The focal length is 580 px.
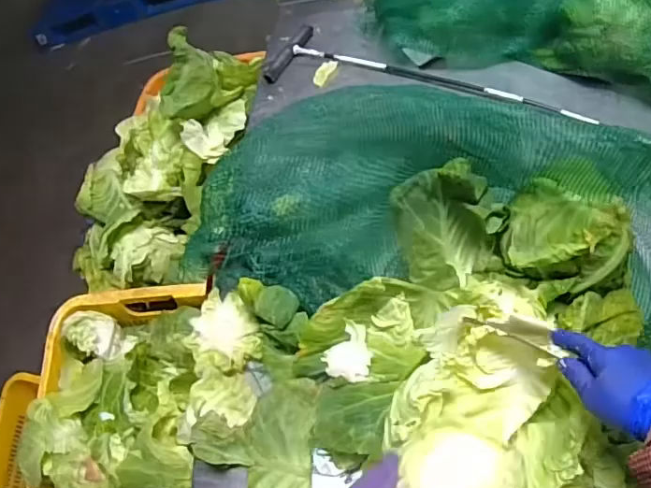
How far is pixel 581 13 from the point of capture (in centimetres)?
70.8

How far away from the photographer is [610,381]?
397 mm

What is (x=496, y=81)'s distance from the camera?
2.650ft

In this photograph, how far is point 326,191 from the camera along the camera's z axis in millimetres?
662

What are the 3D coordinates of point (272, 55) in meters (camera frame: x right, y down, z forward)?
(-0.094, -0.317, 0.935)

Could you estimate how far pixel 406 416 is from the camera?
0.494 meters

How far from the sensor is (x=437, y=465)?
1.379 ft

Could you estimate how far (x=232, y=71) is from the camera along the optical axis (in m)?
0.993

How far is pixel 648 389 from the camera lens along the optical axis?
369mm

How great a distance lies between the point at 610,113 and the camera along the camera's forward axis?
74.2 centimetres

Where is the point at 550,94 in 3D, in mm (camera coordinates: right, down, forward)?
(315, -225, 772)
